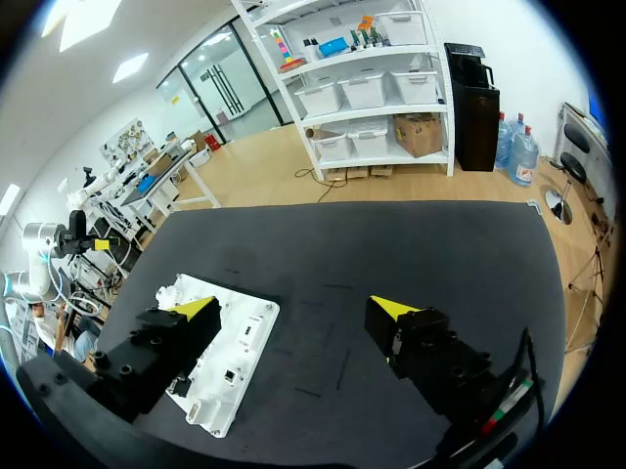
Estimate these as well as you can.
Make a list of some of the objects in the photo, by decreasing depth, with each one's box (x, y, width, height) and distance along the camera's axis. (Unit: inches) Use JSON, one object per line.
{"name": "cardboard box", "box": [188, 131, 18, 21], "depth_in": 128.6}
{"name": "cardboard box", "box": [147, 154, 26, 23], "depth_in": 62.2}
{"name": "cardboard box", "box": [347, 166, 22, 13], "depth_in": 60.4}
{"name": "white storage bin", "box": [311, 122, 42, 39], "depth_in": 58.5}
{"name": "cardboard box", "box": [371, 165, 22, 13], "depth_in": 56.4}
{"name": "white metal shelf", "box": [319, 141, 129, 29], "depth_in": 52.7}
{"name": "white storage bin", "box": [347, 117, 41, 40], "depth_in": 51.7}
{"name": "white storage bin", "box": [294, 77, 47, 39], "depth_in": 47.5}
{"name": "cardboard box", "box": [394, 113, 48, 44], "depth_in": 43.9}
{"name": "white metal shelf", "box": [301, 95, 147, 31], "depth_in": 41.3}
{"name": "white storage bin", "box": [337, 68, 49, 41], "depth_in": 40.8}
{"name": "white storage bin", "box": [390, 69, 47, 36], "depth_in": 34.6}
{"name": "white plastic panel", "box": [156, 275, 124, 163], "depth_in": 9.4}

